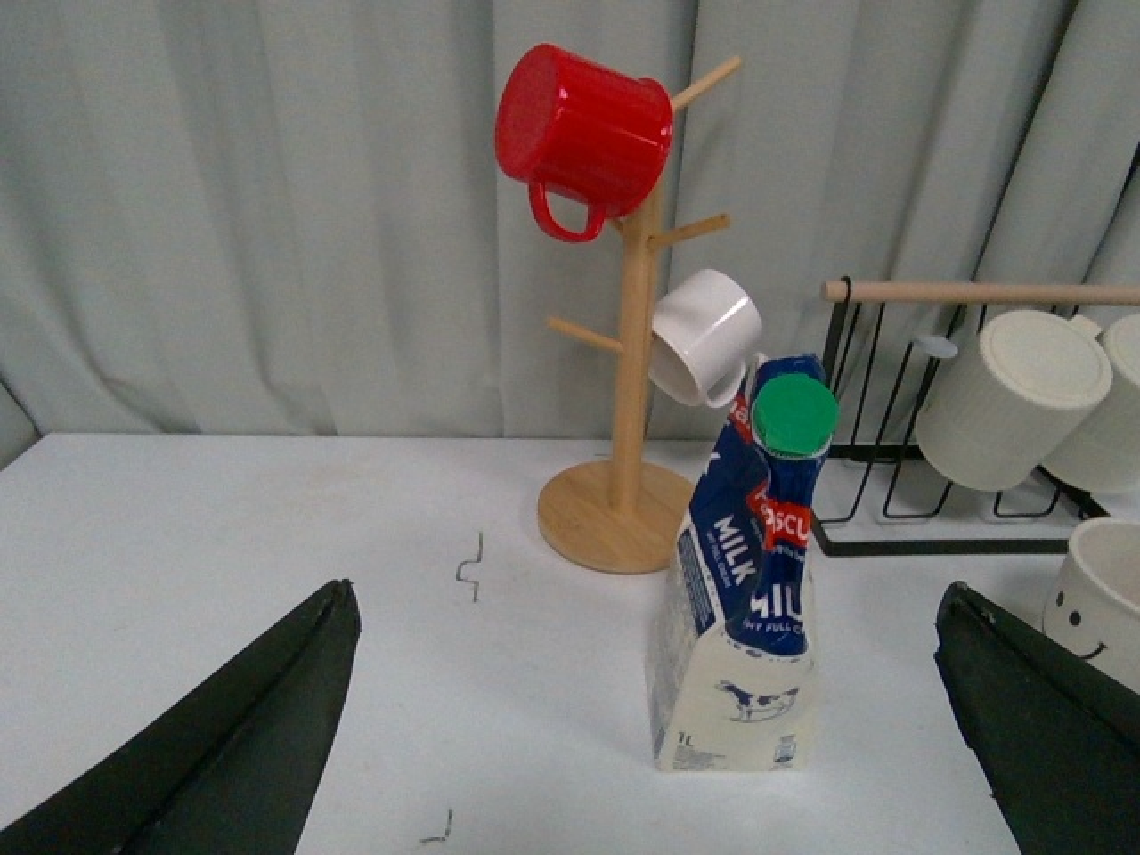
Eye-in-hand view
Question: Regardless of apparent size in the photo, which is smaller, the cup or the round green screw cap at (793, 410)?
Answer: The round green screw cap.

Question: Direction check: does moving the cup to the round green screw cap at (793, 410) mean going left or right in the image?
Answer: Right.

Question: Ignoring left and right, is the round green screw cap at (793, 410) up or down from the cup in the picture?
Answer: Down.

